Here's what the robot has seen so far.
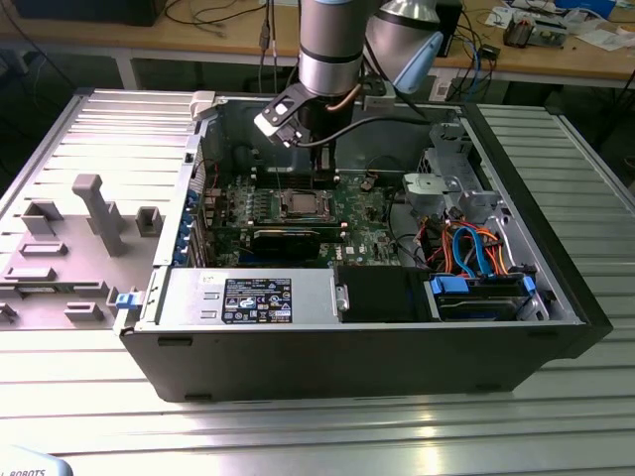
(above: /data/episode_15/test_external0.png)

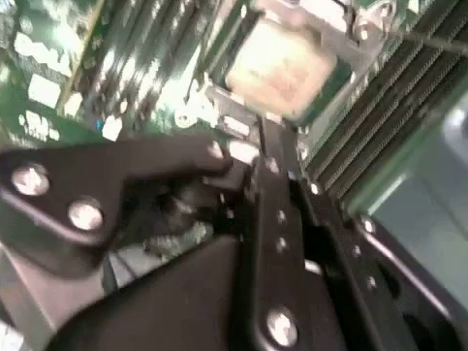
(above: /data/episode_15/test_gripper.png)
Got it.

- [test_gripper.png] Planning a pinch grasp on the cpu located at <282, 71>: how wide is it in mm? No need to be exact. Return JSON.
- {"answer_mm": 43}
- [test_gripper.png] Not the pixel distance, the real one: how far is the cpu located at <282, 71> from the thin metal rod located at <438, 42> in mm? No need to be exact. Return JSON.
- {"answer_mm": 76}
